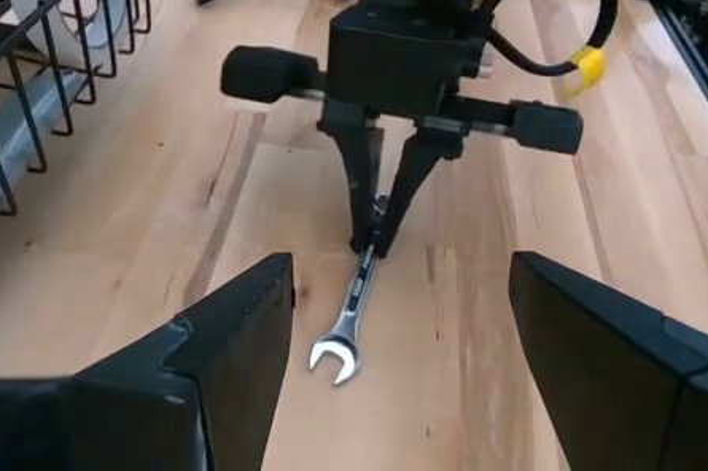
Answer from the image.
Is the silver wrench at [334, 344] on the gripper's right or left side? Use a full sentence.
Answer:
To bring the tool in line with the silver wrench at [334, 344], nudge it left.
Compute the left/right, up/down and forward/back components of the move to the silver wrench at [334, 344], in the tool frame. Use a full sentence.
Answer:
The fingertips will meet the silver wrench at [334, 344] after a gripper-frame move of 2.2 cm to the left, 10.4 cm down and 11.7 cm forward.
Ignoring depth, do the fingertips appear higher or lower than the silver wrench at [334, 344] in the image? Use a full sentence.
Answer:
In the image, the fingertips appear higher than the silver wrench at [334, 344].
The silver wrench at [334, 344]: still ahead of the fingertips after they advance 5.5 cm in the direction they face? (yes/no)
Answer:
Yes
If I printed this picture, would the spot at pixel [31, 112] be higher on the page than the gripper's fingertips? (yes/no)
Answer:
Yes.
